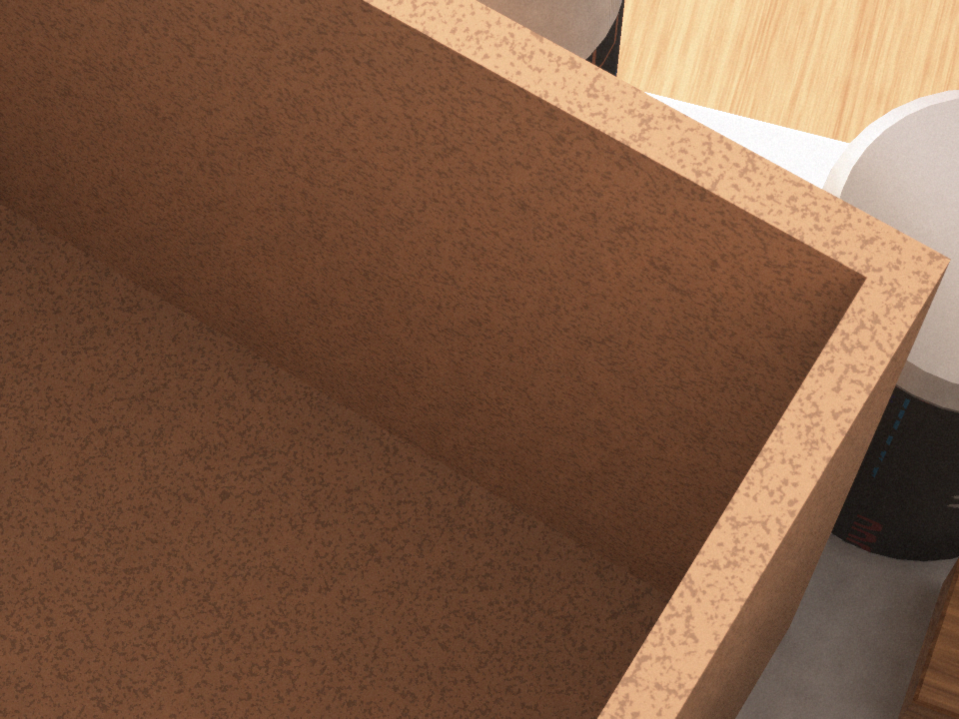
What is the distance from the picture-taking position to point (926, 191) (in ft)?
1.695

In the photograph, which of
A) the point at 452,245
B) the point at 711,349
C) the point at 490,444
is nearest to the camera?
the point at 711,349

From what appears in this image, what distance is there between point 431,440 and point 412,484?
0.049ft

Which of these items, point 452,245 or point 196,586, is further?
point 196,586

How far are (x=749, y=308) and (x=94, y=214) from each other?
220 mm

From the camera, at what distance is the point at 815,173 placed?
640 millimetres

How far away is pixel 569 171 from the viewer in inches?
16.51

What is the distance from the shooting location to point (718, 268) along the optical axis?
0.419 meters

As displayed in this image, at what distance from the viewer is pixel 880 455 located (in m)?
0.541

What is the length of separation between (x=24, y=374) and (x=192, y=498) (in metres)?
0.053

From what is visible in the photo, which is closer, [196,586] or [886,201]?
[886,201]

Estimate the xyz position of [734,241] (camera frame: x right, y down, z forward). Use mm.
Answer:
(41, -19, 406)

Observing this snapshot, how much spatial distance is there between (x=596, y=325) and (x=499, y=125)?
65 millimetres

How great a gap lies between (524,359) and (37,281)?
167 millimetres

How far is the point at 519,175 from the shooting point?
43.3 cm

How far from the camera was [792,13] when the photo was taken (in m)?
1.468

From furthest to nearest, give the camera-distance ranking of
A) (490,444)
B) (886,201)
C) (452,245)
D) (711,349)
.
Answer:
(490,444), (886,201), (452,245), (711,349)

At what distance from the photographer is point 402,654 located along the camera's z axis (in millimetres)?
591

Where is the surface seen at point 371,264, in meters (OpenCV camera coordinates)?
(-0.022, -0.020, 0.515)

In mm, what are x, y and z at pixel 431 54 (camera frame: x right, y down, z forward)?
(-8, -50, 411)

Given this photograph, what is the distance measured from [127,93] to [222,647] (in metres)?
0.148

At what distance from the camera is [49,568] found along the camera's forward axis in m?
0.599

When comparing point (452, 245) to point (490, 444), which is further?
point (490, 444)
